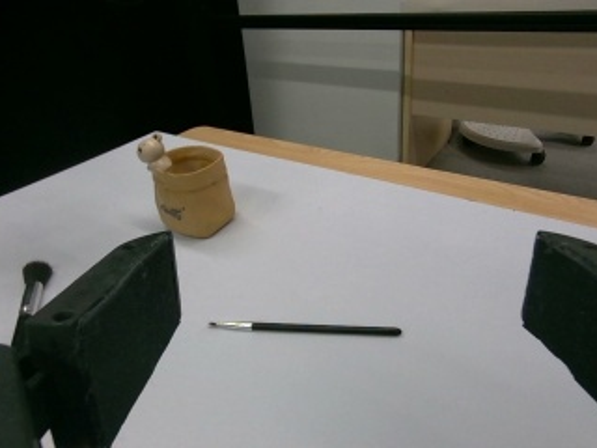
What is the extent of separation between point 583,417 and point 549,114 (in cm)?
131.5

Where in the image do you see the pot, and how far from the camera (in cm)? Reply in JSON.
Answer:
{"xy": [191, 189], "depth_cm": 40.3}

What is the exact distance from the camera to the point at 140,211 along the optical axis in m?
0.499

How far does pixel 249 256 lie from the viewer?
15.69 inches

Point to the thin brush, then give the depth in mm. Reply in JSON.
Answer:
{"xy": [305, 329], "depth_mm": 309}

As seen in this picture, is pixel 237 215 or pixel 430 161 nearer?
pixel 237 215

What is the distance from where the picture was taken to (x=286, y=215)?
0.456m

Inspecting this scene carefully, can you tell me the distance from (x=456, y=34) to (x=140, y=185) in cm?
121.1

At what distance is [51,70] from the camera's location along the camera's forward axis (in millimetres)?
1049

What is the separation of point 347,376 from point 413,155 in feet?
5.025

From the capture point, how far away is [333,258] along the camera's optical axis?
38.3 centimetres

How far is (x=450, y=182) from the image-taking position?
0.517 metres

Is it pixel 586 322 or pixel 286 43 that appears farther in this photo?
pixel 286 43

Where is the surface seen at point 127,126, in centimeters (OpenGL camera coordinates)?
(-51.9, 29.9, -125.4)

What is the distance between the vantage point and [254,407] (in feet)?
0.857

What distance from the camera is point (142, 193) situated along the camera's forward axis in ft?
1.775

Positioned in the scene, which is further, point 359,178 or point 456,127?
point 456,127

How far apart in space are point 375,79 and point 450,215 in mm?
1211

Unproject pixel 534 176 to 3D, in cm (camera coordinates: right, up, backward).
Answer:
(101.2, 20.4, -169.0)
